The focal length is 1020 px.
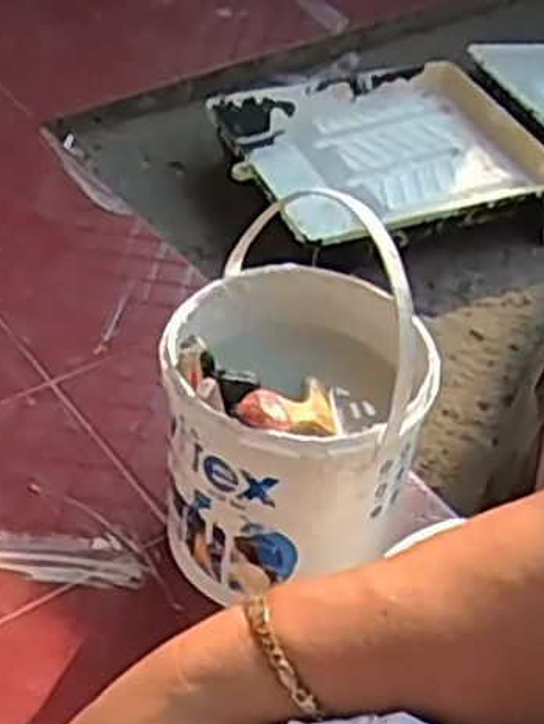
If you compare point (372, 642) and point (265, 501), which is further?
point (265, 501)

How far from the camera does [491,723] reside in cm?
32.7

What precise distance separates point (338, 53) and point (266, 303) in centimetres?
75.9

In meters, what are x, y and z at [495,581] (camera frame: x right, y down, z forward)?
(0.072, 0.071, 0.325)

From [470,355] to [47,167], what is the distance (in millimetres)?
493

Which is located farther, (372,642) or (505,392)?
(505,392)

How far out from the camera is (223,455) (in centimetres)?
63.8

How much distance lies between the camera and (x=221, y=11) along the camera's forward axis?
1.397 meters

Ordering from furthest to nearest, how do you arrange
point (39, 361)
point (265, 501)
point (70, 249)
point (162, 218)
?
point (162, 218) > point (70, 249) > point (39, 361) > point (265, 501)

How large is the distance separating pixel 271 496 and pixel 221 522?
0.176 ft

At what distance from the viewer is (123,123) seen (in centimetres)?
123.8

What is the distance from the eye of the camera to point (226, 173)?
1.134 meters

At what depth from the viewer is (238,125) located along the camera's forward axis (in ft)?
3.952

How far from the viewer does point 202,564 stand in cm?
72.7

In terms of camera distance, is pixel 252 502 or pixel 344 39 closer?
pixel 252 502

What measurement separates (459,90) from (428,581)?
1.010 meters

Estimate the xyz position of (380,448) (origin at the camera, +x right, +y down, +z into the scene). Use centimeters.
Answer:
(6.7, 5.4, 63.2)

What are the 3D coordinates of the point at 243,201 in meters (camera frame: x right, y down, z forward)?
(-0.030, -0.168, 1.095)

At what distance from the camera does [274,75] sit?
1343 millimetres

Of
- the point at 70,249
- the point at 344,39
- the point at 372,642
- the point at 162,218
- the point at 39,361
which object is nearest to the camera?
the point at 372,642

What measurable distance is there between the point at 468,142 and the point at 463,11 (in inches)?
16.94

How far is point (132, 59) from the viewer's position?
1.318 m

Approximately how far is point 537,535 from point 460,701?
5.9 centimetres
